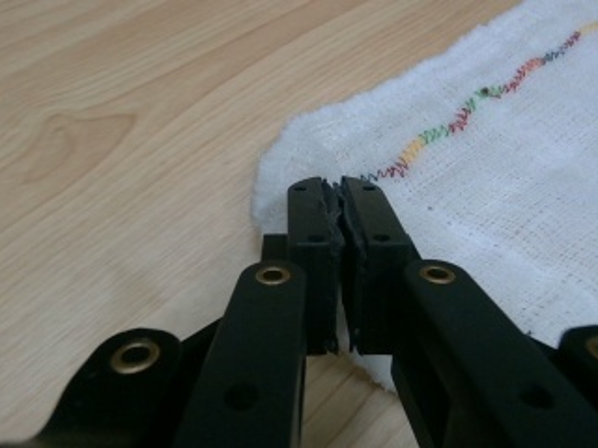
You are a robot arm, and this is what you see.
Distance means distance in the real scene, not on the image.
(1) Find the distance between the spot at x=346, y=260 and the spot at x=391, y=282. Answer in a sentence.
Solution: Taking depth into account, the spot at x=346, y=260 and the spot at x=391, y=282 are 1.3 cm apart.
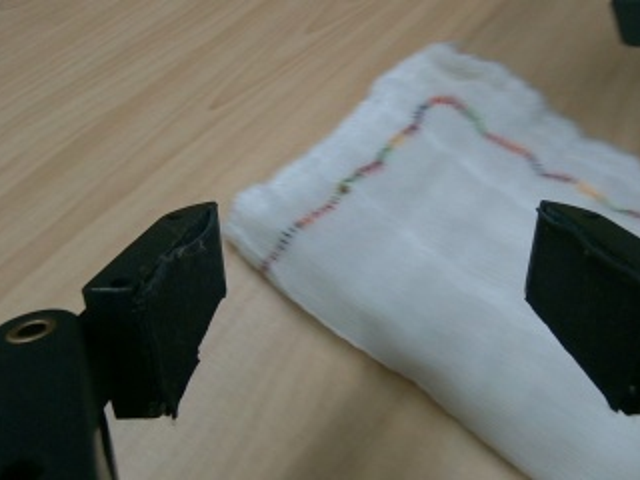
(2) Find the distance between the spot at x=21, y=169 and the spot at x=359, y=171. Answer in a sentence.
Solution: Taking depth into account, the spot at x=21, y=169 and the spot at x=359, y=171 are 16.3 cm apart.
